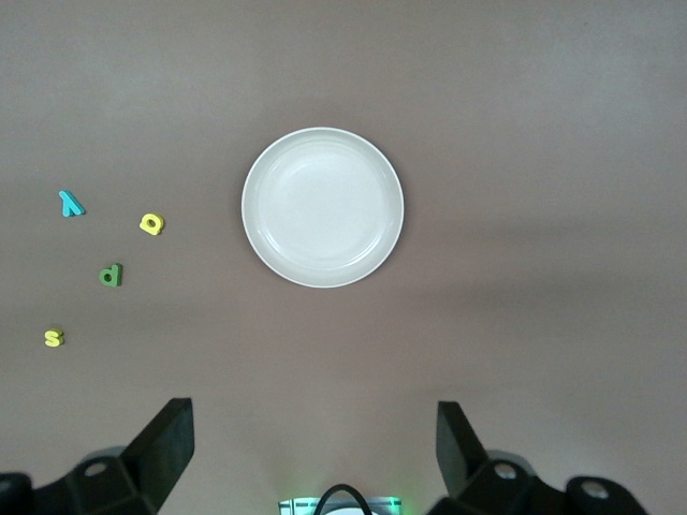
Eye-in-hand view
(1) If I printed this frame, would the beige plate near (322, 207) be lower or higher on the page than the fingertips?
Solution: higher
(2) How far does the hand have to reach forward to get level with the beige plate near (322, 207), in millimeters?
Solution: ~377 mm
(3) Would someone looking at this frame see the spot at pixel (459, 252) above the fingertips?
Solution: yes
